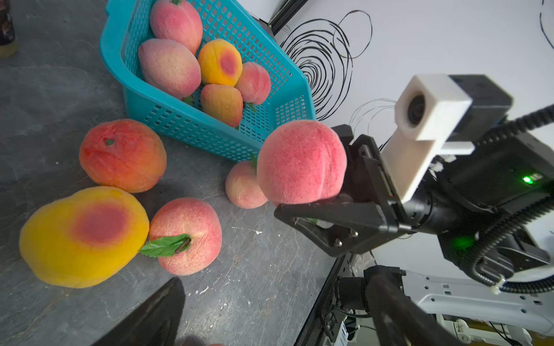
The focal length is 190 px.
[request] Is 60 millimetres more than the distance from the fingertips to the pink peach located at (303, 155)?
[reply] Nope
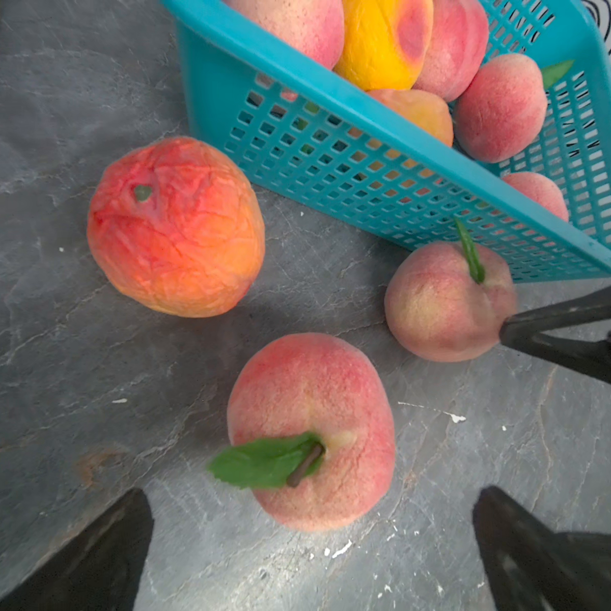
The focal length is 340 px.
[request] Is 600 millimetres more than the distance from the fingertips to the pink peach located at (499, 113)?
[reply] Yep
